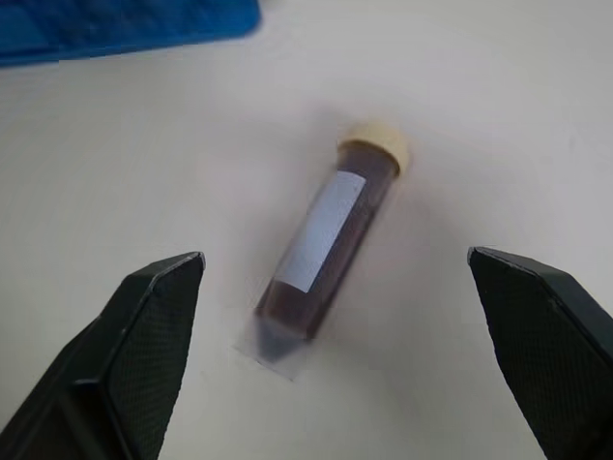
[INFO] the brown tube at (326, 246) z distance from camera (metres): 0.160
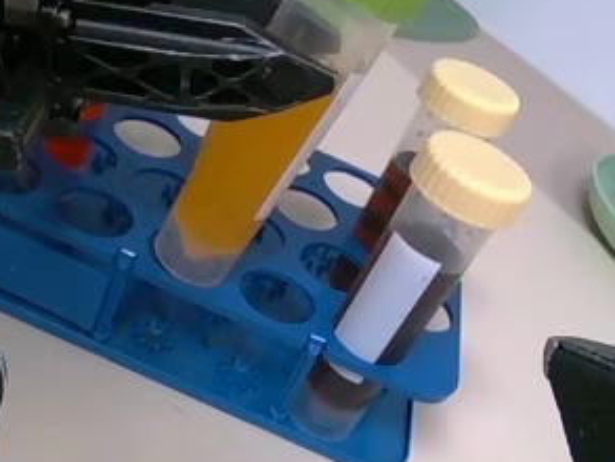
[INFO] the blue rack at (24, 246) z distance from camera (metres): 0.270
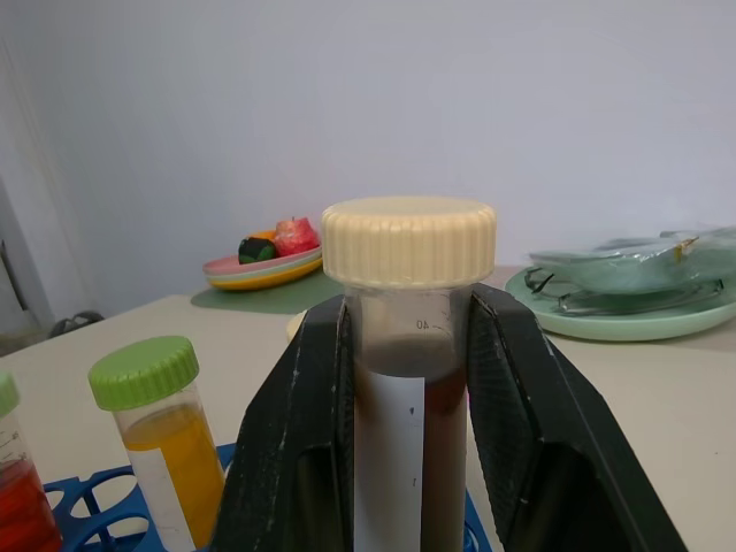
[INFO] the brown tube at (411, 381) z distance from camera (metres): 0.083
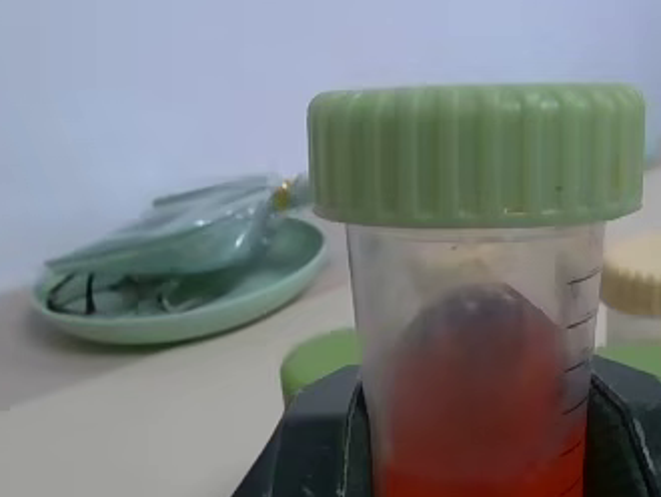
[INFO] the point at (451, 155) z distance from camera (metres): 0.071
